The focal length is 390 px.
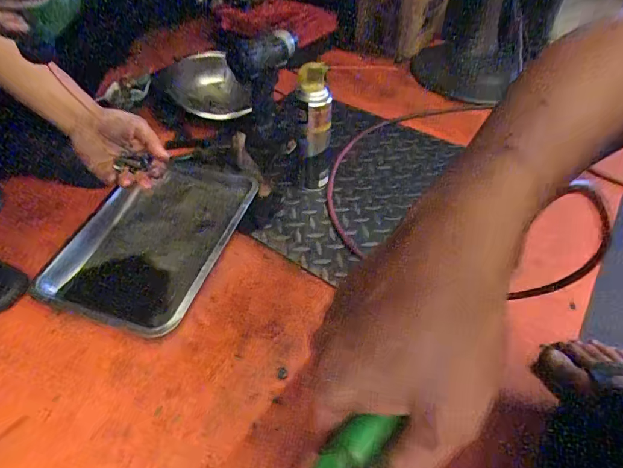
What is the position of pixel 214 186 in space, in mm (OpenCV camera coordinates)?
(-188, -93, 760)

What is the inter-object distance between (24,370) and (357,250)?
21.01 inches

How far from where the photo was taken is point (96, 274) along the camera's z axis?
0.646 meters

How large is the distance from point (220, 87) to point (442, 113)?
1.980 ft

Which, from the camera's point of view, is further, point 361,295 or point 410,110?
point 410,110

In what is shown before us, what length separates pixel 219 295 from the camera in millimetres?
628

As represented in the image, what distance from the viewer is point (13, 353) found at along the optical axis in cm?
56.9

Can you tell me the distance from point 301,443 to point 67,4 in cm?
113.8

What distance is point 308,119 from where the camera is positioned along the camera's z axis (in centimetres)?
70.5

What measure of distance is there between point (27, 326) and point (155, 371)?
0.723 ft

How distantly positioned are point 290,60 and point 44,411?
0.745m

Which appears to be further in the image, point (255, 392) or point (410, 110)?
point (410, 110)

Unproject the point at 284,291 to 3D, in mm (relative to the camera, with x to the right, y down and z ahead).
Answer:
(-45, 94, 637)

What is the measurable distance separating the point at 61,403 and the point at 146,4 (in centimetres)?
90.6

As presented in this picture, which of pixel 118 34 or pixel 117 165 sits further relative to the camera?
pixel 118 34

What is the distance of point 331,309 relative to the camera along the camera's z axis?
0.619m

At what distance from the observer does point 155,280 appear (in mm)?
655

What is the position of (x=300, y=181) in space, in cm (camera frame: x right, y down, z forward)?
(-2.3, -10.6, 79.2)

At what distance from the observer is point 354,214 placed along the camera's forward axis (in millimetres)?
750

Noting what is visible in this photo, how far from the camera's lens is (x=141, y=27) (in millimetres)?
1014

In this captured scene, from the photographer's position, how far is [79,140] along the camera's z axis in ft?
1.864

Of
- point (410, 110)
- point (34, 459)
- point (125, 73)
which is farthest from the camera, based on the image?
point (125, 73)

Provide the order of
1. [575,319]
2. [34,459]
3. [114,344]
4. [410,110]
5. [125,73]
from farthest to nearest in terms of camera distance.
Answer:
1. [125,73]
2. [410,110]
3. [575,319]
4. [114,344]
5. [34,459]
